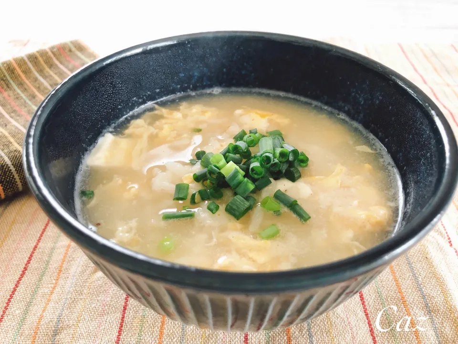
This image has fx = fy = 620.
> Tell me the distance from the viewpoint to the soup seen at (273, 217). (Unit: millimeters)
roughly 207 millimeters
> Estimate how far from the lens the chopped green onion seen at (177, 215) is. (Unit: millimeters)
roughly 205 millimeters
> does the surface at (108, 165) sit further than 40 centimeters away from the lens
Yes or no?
no
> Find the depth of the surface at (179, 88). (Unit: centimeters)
roughly 27.0 centimeters
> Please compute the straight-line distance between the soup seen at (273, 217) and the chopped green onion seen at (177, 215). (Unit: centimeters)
roughly 3.2 centimeters
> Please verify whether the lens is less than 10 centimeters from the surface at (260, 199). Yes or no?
no
